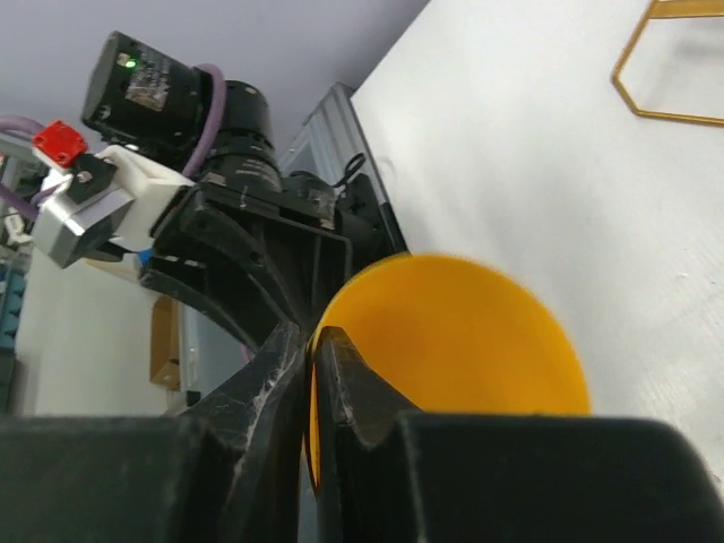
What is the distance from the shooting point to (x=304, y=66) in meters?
0.69

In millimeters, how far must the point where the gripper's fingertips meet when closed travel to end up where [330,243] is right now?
152

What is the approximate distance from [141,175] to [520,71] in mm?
387

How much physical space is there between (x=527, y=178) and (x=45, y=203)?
15.04 inches

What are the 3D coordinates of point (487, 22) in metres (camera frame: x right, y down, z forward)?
(0.133, -0.269, 0.534)

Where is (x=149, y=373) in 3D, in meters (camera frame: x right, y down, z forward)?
(-1.081, 0.522, 2.398)

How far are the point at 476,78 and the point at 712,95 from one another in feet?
0.74

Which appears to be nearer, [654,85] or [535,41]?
[654,85]

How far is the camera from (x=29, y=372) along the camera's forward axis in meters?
2.00

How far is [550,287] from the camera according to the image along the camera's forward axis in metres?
0.41

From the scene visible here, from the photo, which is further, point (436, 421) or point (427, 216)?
point (427, 216)

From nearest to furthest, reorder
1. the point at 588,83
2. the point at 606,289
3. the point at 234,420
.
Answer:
the point at 234,420 → the point at 606,289 → the point at 588,83

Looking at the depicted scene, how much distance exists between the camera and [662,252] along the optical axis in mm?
356

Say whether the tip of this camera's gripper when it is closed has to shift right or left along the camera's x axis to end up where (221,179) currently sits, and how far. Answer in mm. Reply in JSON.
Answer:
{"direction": "left", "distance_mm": 61}

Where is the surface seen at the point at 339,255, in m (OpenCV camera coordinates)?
(-0.014, -0.010, 0.300)

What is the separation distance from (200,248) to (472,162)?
1.061ft

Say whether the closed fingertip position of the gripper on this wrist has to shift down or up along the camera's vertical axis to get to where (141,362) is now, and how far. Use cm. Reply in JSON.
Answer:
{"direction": "down", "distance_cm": 44.8}

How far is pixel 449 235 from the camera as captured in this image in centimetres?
50.5

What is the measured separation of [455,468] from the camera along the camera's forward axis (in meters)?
0.03

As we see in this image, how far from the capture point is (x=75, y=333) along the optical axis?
223.4 centimetres

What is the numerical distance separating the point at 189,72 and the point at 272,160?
7.5cm

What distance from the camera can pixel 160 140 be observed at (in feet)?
0.97

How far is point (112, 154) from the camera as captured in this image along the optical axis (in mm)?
244

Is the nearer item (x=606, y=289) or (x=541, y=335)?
(x=541, y=335)

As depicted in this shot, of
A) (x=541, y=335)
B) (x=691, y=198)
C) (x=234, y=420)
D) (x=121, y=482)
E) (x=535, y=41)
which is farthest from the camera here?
(x=535, y=41)

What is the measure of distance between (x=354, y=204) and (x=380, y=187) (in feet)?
0.13

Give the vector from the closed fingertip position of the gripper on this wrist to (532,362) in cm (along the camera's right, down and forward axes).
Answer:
(6.7, 1.0, 0.5)
